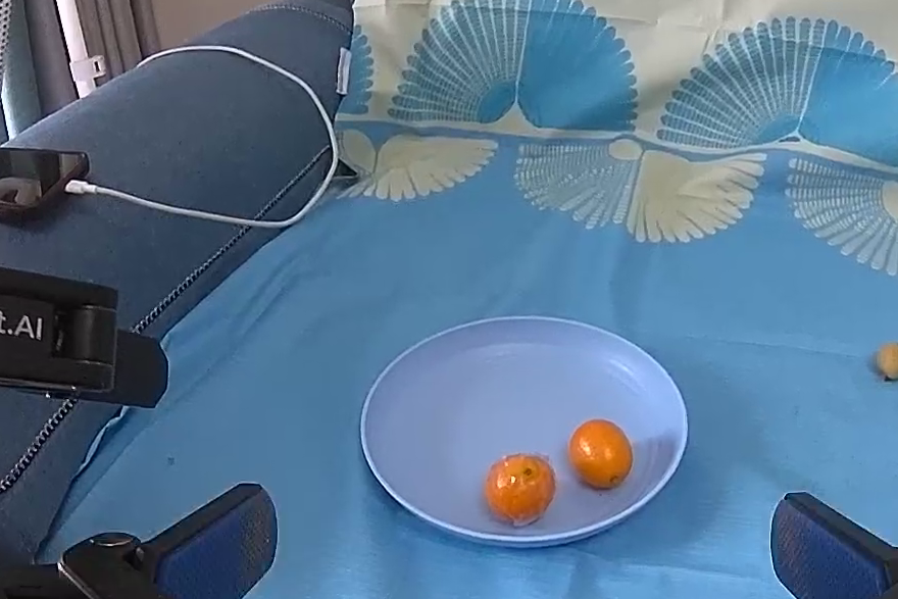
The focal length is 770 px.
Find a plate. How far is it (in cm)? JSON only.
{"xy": [479, 393], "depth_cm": 49.3}
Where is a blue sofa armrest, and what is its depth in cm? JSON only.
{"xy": [223, 135], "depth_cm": 59.1}
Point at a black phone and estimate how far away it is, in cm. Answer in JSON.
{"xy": [13, 185], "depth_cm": 41.5}
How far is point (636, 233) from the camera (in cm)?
64.3
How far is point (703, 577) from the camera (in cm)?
37.5
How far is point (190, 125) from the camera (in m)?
0.57
